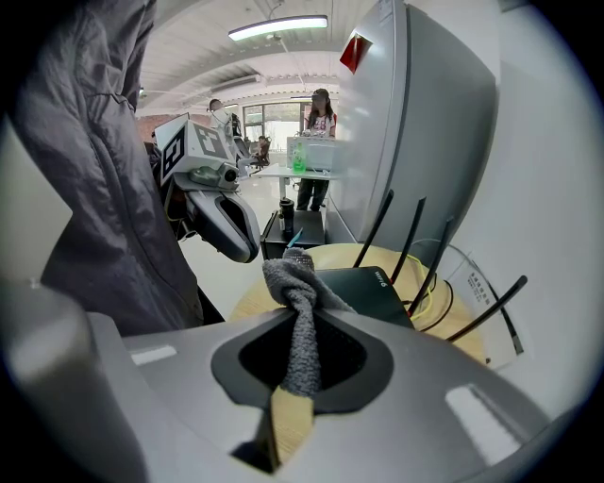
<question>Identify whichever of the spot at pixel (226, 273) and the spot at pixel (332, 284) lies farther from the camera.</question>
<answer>the spot at pixel (226, 273)</answer>
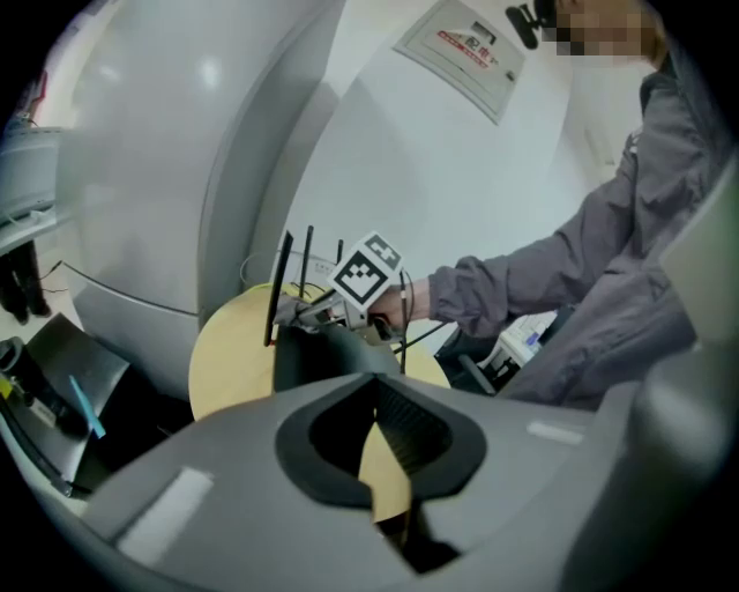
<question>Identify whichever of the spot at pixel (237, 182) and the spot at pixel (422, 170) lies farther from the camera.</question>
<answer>the spot at pixel (422, 170)</answer>
